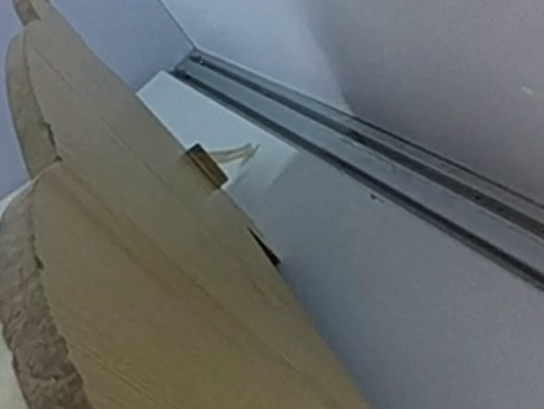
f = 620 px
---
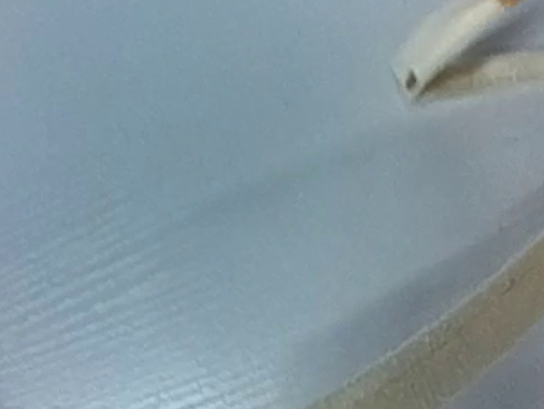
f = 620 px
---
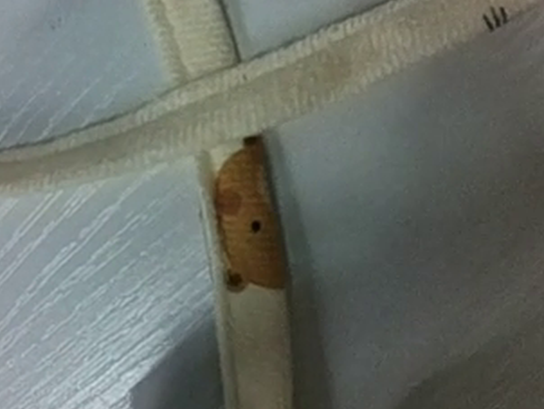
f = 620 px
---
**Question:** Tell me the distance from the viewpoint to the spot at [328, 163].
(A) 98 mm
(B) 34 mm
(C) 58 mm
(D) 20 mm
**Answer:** (A) 98 mm

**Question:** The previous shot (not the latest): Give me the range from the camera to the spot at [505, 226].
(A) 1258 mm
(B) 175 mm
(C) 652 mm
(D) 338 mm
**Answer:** (B) 175 mm

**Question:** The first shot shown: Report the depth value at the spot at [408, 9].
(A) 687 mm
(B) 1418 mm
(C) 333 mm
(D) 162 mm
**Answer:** (C) 333 mm

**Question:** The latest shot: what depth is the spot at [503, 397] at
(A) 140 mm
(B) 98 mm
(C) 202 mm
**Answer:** (B) 98 mm

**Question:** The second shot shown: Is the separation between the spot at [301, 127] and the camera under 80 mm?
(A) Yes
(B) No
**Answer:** (B) No

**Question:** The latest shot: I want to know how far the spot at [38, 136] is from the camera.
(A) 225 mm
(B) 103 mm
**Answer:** (B) 103 mm

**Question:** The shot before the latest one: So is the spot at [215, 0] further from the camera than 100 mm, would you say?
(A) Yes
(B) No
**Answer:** (A) Yes

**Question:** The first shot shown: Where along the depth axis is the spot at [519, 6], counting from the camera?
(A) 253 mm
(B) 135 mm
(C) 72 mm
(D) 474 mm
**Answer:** (A) 253 mm

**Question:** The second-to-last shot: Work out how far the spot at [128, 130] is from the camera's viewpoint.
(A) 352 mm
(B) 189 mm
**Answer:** (B) 189 mm

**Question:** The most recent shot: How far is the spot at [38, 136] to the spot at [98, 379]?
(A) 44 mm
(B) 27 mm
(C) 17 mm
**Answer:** (A) 44 mm

